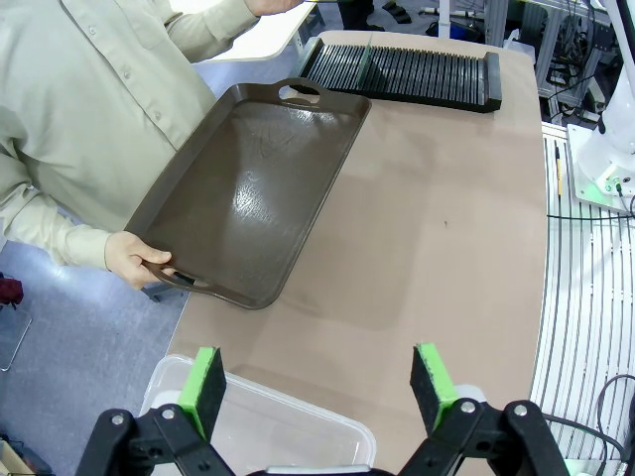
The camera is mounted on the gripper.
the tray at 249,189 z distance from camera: 21.3 inches
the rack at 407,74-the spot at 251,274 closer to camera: the spot at 251,274
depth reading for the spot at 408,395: 19.0 inches
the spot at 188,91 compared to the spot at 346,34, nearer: the spot at 188,91
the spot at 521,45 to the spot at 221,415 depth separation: 32.3 inches
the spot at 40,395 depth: 58.4 inches
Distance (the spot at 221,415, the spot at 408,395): 11.6 inches
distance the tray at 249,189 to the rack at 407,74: 18.4 inches
